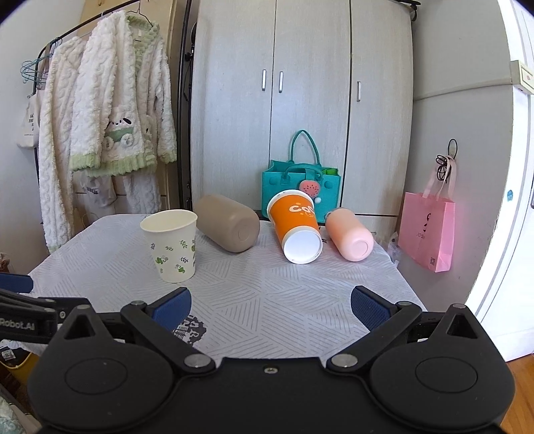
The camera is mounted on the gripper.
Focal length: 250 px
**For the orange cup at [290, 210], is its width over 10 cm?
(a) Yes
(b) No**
b

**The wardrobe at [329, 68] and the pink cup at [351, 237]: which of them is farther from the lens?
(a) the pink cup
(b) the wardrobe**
b

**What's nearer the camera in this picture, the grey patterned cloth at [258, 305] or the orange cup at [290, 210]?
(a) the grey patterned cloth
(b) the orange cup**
a

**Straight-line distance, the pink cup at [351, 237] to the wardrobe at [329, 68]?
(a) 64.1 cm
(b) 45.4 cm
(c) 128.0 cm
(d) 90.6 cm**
d

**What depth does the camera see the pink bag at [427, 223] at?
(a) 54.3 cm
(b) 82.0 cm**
b

